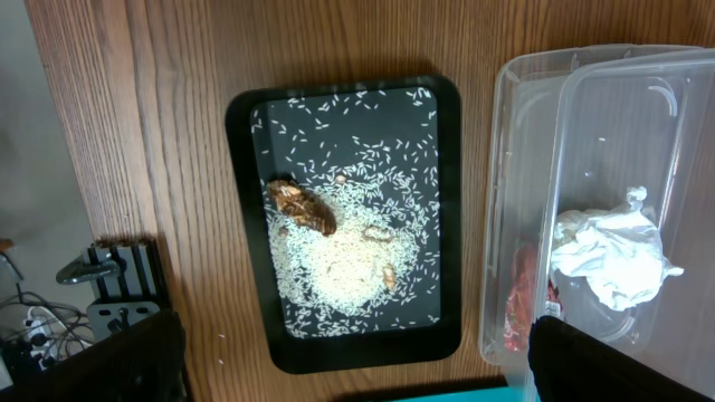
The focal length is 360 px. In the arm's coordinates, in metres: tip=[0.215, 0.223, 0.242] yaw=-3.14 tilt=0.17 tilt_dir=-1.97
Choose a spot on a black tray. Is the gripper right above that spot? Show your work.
Black tray: at (426, 341)
Where the gripper would land: (340, 159)
Offset right in the image ≈ 0.093 m
Offset up in the image ≈ -0.200 m
Image right, in the arm's axes = (cos(yaw), sin(yaw)) = (cos(-3.14), sin(-3.14)) = (-1.000, -0.002)
Image up, in the arm's axes = (-sin(yaw), cos(yaw)) = (0.002, -1.000)
Move = offset right * image right + offset up * image up = 0.093 * (-1.000, -0.002) + (-0.200) * (0.002, -1.000) = (-0.093, 0.200) m
New position = tip + move = (0.215, 0.223) + (-0.093, 0.200) = (0.122, 0.423) m
Distance to move = sqrt((-0.093)^2 + 0.200^2) = 0.221 m
Lined up (within 0.02 m)? 0.221 >= 0.02, so no
